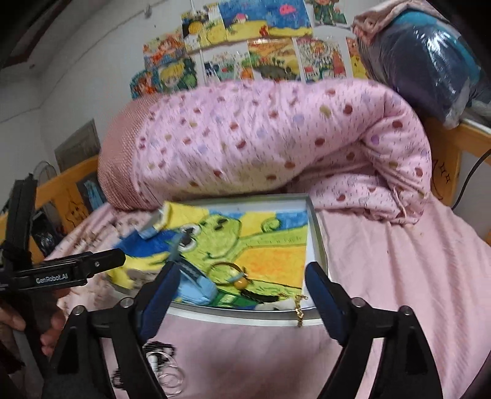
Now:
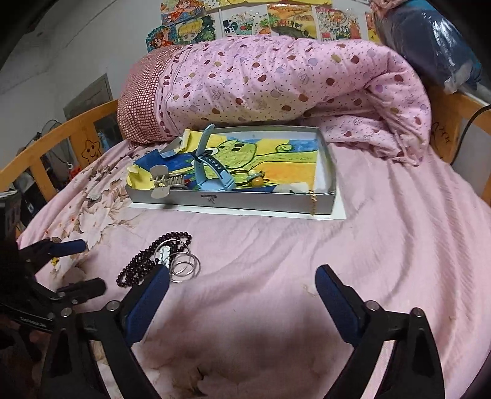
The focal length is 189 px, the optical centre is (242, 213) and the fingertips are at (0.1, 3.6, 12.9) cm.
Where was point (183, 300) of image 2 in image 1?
out of view
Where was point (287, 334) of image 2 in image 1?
out of view
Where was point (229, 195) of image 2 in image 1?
[209, 310]
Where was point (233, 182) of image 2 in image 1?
[213, 289]
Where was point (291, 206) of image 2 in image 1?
[276, 318]
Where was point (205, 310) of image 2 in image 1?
out of view
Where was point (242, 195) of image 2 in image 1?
[223, 311]
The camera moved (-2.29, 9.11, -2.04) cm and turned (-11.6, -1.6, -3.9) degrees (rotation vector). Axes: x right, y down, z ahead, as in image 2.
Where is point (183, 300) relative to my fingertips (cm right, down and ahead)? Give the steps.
In image 1: out of view, so can't triangulate
Depth ≈ 16.5 cm
Right of the camera ≈ -5.8 cm
Down from the camera ≈ 8.5 cm
From the fingertips = (right, down, depth) - fingertips = (-5.8, 8.5, 16.5) - (0.1, 3.6, 12.9) = (-5.9, 4.9, 3.6) cm
Between the fingers? no
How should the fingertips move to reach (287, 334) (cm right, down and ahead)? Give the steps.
In image 1: out of view, so can't triangulate
Depth ≈ 12.7 cm
Right of the camera ≈ 3.7 cm
Down from the camera ≈ 9.7 cm
From the fingertips = (right, down, depth) - fingertips = (3.7, 9.7, 12.7) - (0.1, 3.6, 12.9) = (3.6, 6.1, -0.2) cm
Between the fingers? no
